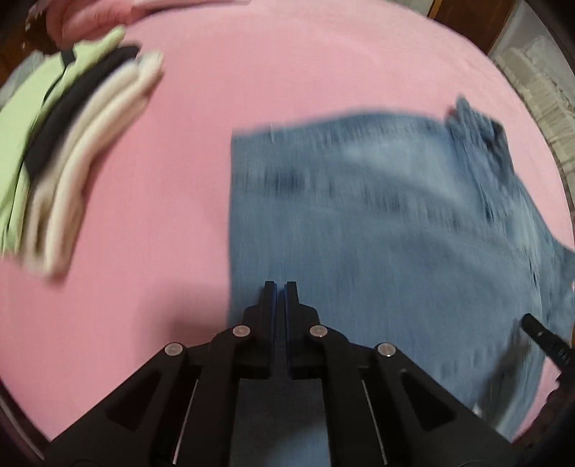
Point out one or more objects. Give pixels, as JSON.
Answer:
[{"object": "blue denim garment", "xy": [377, 223]}, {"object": "pink bed sheet", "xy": [251, 72]}]

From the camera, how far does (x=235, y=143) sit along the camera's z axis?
178 mm

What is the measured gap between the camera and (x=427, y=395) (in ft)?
0.14
